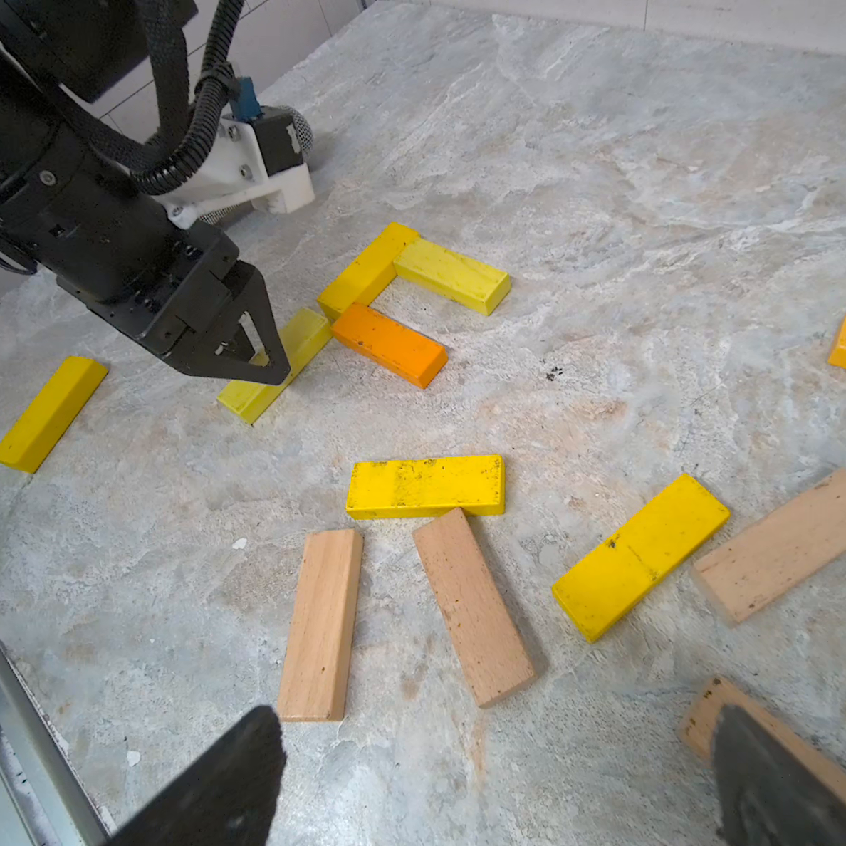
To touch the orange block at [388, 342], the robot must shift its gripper 7.2 centimeters left, 0.2 centimeters up and 26.7 centimeters forward.
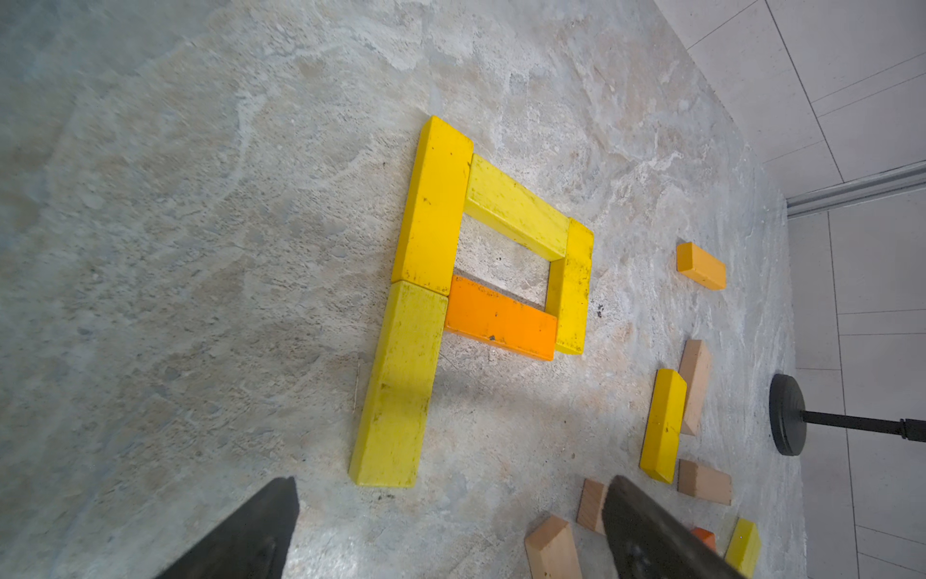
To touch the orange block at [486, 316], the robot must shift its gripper 2.1 centimeters right, 0.0 centimeters up and 9.6 centimeters forward.
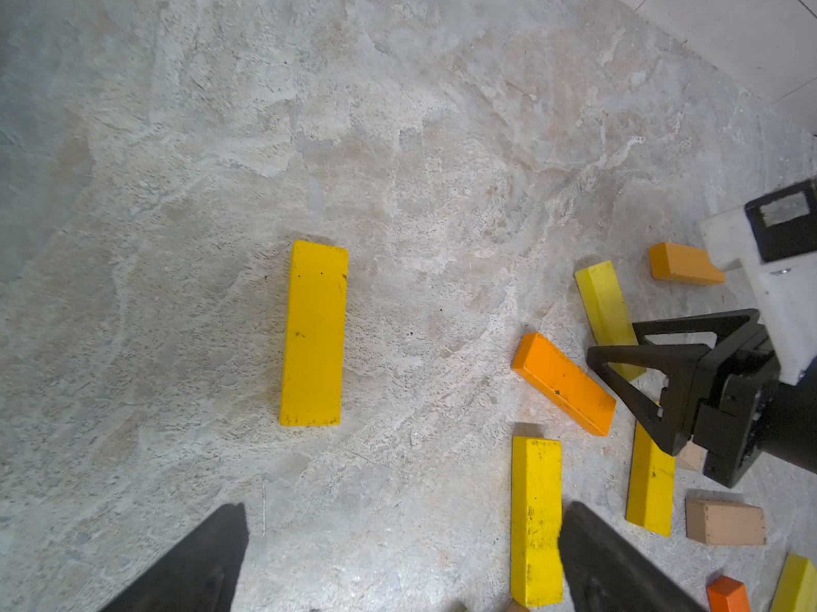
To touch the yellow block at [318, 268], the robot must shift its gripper 4.4 centimeters left, 2.9 centimeters up and 11.0 centimeters forward.
